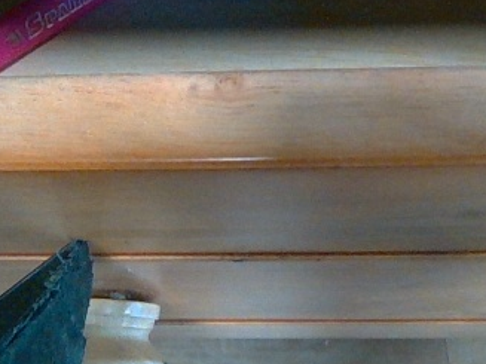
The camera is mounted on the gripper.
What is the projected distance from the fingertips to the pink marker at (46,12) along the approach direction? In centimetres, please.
13.0 centimetres or so.
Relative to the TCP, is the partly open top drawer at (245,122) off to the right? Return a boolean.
False
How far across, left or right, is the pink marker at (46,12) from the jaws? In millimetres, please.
About 92 millimetres left, I think.
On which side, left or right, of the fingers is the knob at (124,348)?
The knob at (124,348)? left.
